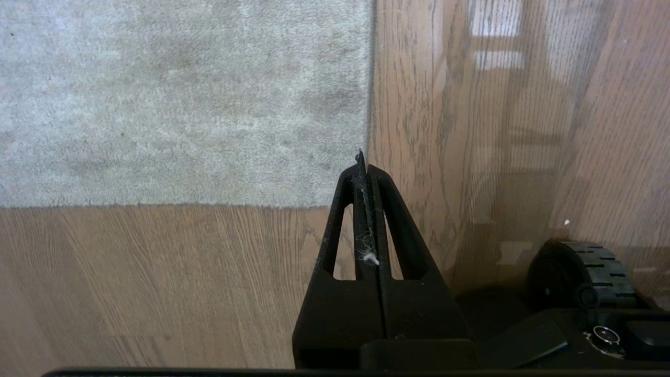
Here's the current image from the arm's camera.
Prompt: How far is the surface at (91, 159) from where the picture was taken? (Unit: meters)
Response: 0.489 m

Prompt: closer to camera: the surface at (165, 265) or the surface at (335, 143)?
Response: The surface at (335, 143)

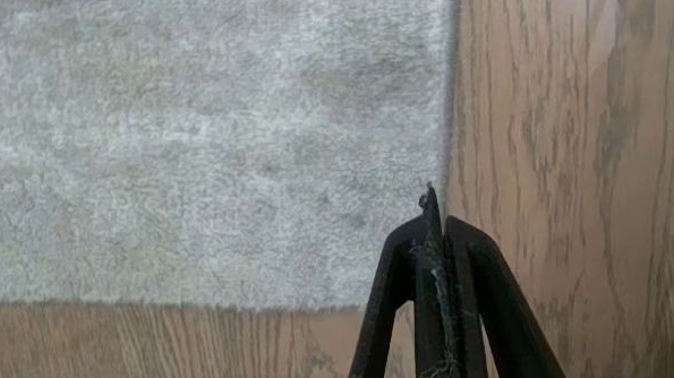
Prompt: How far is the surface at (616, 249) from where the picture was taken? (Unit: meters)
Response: 0.481 m

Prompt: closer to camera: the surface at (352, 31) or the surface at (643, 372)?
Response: The surface at (352, 31)

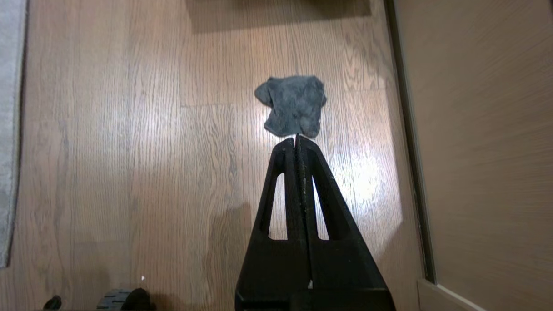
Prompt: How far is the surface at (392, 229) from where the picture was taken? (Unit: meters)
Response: 0.615 m

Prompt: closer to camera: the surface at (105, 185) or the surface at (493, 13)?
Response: The surface at (493, 13)

